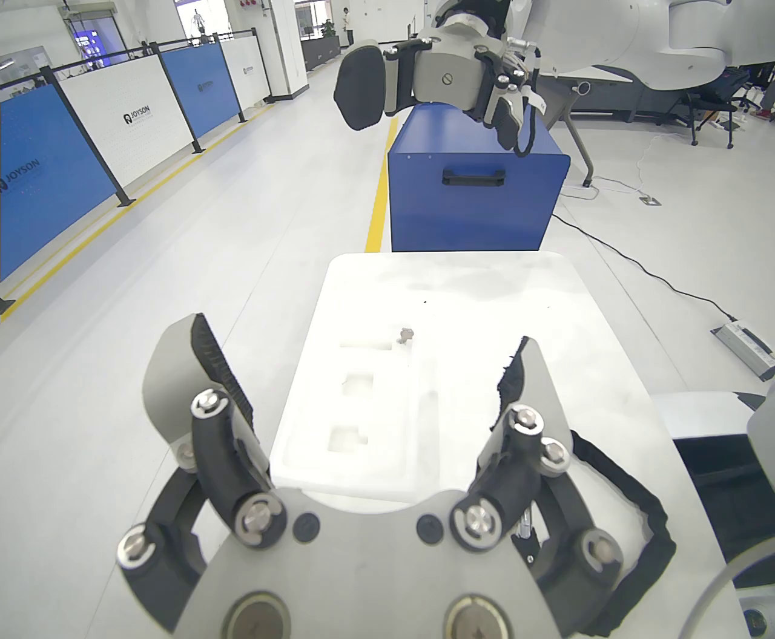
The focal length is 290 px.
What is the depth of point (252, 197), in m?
2.502
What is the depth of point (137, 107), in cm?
270.4
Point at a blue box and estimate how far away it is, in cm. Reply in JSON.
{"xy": [458, 192], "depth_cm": 69.9}
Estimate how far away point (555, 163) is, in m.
0.612
